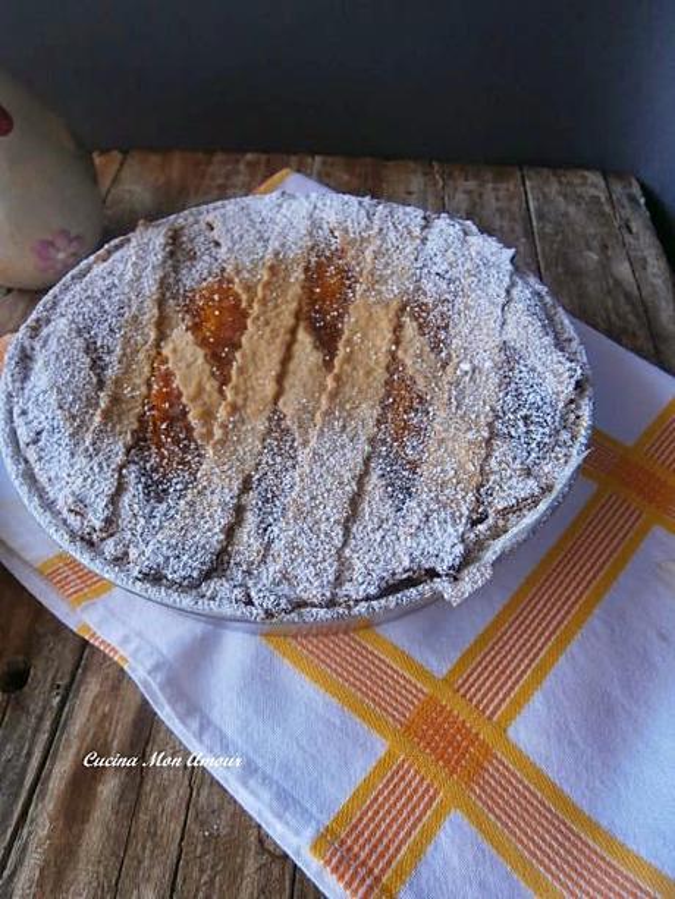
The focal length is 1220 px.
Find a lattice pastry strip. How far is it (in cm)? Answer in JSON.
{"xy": [347, 420], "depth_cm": 53.1}
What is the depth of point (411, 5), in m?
0.71
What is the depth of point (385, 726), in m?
0.51
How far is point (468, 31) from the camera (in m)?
0.72
